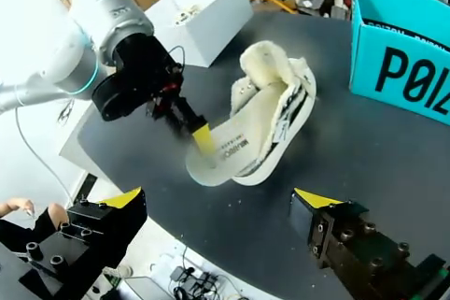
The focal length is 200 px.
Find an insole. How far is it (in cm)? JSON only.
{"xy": [240, 137], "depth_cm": 26.5}
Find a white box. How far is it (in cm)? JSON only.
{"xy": [223, 7], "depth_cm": 48.4}
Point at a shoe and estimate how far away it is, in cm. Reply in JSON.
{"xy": [286, 107], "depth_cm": 27.4}
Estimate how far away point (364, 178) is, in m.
0.236
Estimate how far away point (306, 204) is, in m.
0.088
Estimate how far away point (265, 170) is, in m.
0.269
